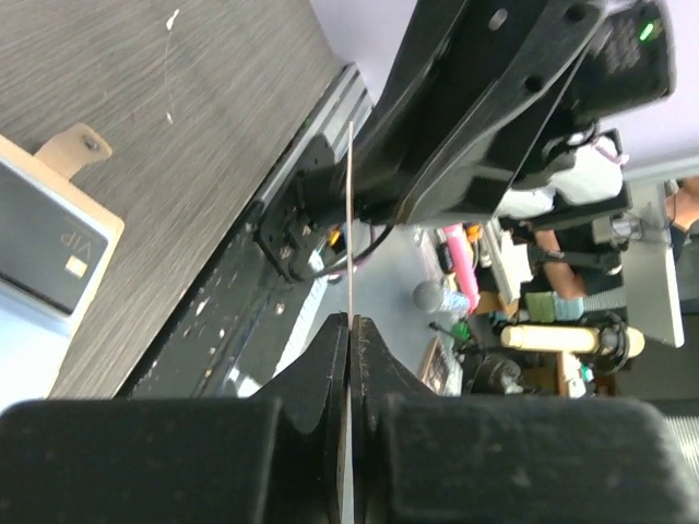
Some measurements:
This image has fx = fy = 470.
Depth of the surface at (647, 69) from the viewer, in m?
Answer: 0.252 m
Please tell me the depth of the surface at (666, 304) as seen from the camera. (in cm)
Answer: 89.6 cm
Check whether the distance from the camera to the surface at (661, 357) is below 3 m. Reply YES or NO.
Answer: NO
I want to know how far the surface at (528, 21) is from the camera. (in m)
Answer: 0.194 m
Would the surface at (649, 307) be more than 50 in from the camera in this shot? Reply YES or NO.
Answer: NO
